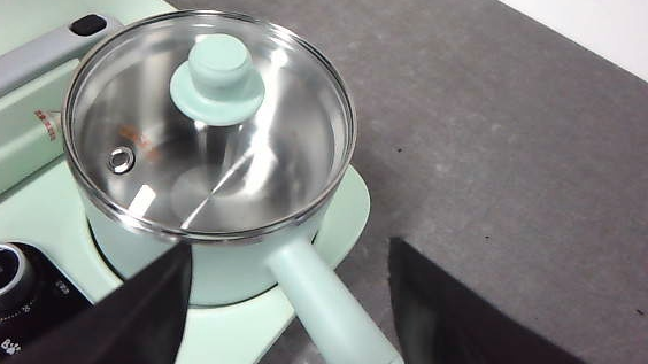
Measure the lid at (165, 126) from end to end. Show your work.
Physical size ≈ 15.4 cm
Edge pixels: (63, 126), (354, 126)
Size in pixels = 354 − 63 = 291 px
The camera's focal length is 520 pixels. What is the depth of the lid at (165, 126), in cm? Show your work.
Distance from the camera = focal length × physical size ÷ size in pixels = 520 × 15.4 ÷ 291 = 27.5 cm
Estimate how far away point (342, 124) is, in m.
0.295
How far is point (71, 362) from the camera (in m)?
0.074
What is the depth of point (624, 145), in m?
0.521
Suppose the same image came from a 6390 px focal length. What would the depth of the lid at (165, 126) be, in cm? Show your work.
Distance from the camera = focal length × physical size ÷ size in pixels = 6390 × 15.4 ÷ 291 = 338.2 cm
